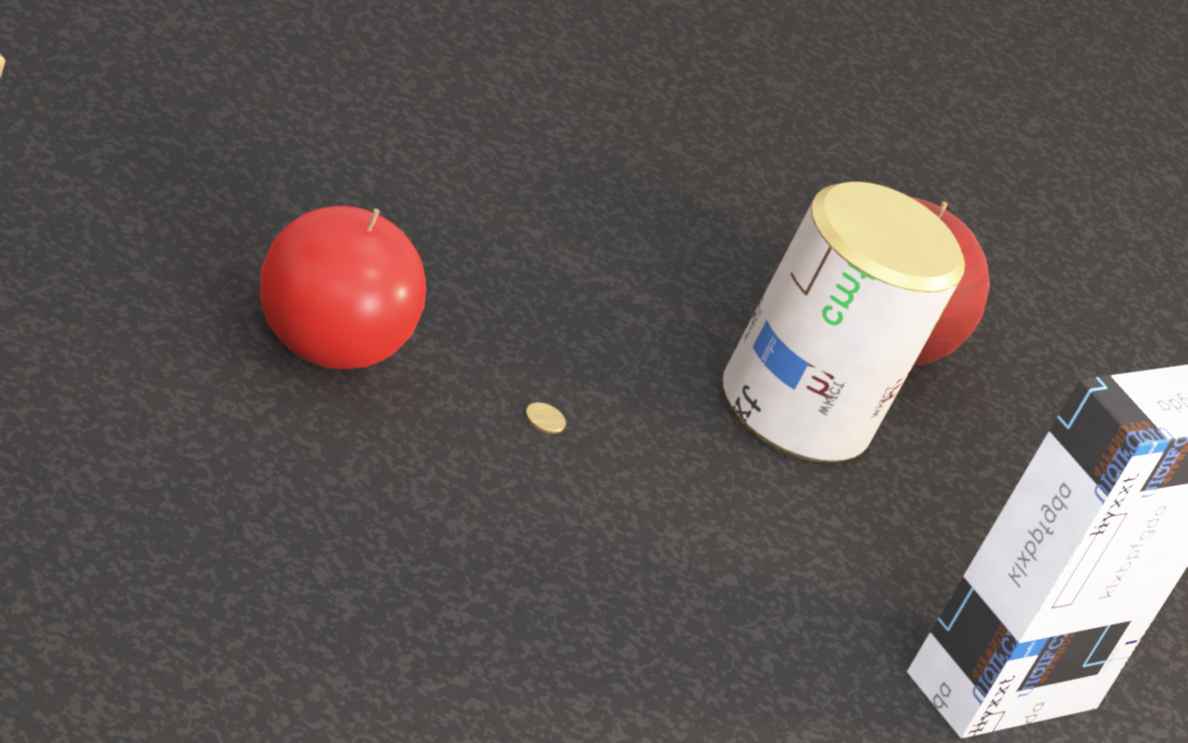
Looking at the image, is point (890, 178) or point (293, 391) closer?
point (293, 391)

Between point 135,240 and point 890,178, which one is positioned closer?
point 135,240

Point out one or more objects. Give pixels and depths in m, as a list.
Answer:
- can (843, 321): 1.672 m
- box (1069, 561): 1.547 m

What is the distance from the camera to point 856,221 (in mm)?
1678

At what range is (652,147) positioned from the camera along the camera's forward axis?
187.9 centimetres

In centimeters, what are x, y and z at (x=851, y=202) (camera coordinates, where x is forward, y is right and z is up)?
(168.9, 11.4, 7.5)

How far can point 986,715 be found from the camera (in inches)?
63.09

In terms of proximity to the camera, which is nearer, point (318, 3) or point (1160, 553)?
point (1160, 553)

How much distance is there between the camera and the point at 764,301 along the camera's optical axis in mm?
1709

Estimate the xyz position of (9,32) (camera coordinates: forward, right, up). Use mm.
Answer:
(1740, -267, 155)

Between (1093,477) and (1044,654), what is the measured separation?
9.8cm

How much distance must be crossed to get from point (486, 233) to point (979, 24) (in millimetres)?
457

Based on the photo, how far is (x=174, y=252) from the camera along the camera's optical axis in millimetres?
1658

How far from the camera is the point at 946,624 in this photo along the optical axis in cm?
160.4

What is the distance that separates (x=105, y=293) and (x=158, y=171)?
0.103m

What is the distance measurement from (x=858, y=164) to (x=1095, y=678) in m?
0.396

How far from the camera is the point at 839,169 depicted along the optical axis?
1932mm

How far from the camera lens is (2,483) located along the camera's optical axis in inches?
58.88
